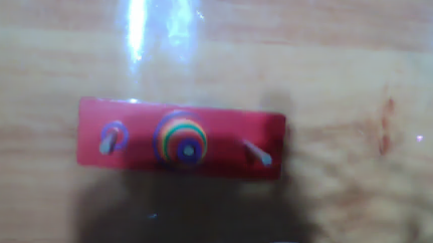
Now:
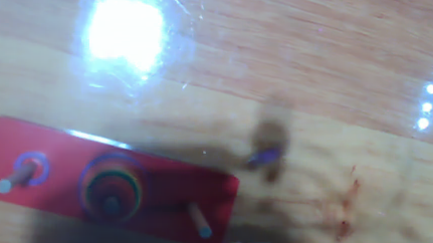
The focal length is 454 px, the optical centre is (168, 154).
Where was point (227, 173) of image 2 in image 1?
[275, 112]
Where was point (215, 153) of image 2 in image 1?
[263, 96]
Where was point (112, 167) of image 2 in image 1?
[178, 123]
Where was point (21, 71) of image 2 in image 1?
[92, 57]
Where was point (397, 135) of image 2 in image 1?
[422, 51]
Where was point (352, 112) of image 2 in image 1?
[378, 39]
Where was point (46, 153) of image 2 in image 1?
[123, 121]
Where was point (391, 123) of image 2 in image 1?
[415, 42]
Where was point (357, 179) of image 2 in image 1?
[391, 98]
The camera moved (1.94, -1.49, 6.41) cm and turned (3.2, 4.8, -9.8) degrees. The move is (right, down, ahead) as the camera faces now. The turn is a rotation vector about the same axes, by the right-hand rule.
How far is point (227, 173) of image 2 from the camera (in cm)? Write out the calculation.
Same point in image 1: (275, 112)
Lens distortion: small
Corrected for the turn = (275, 112) rotated by (-3.2, -4.8, 9.8) degrees = (239, 153)
Parallax in y = 153 - 173 = -20 px
Pixels from centre = 153 - 154 = -1 px
Depth = (focal length * move down - pixels from centre * move ahead) / parallax = (454 * (-1.49) - (-1) * 6.41) / (-20) = (-676.46 - (-6.41)) / (-20) = -670.05 / (-20) = 33.5 cm
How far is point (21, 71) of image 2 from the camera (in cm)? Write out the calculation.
Same point in image 1: (92, 57)
Lens distortion: small
Corrected for the turn = (92, 57) rotated by (-3.2, -4.8, 9.8) degrees = (69, 67)
Parallax in x = 69 - 21 = 48 px
Pixels from centre = 69 - 168 = -99 px
Depth = (focal length * move right - pixels from centre * move ahead) / parallax = (454 * 1.94 - (-99) * 6.41) / 48 = (880.76 - (-634.59)) / 48 = 1515.35 / 48 = 31.6 cm
